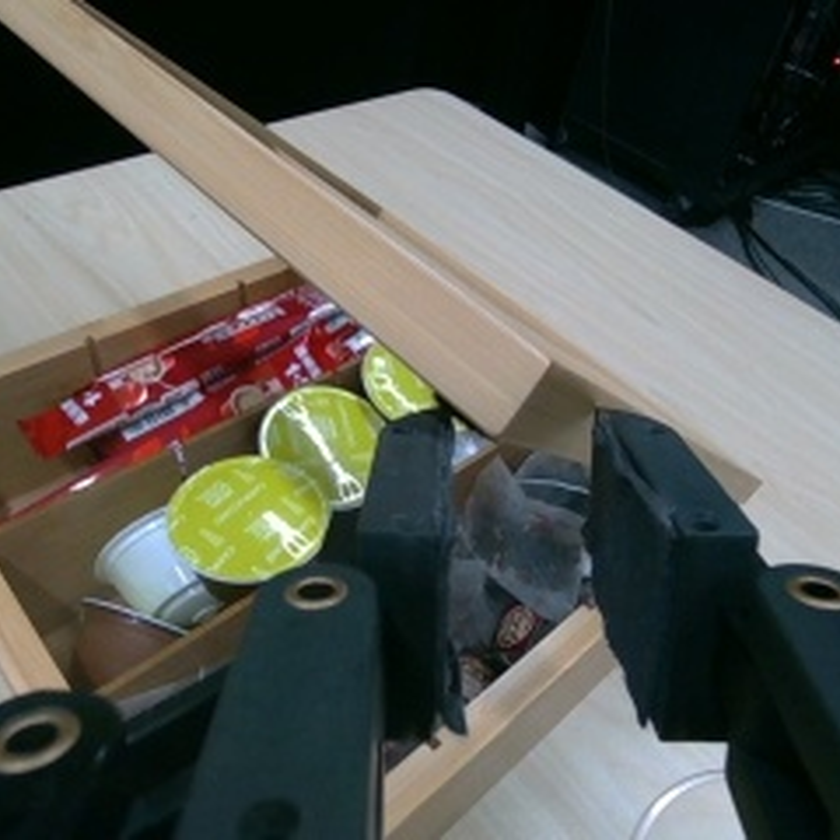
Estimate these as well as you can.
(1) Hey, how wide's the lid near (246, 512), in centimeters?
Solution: 5.0
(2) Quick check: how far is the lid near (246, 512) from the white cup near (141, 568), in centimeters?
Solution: 4.8
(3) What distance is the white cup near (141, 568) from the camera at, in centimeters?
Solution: 26.3
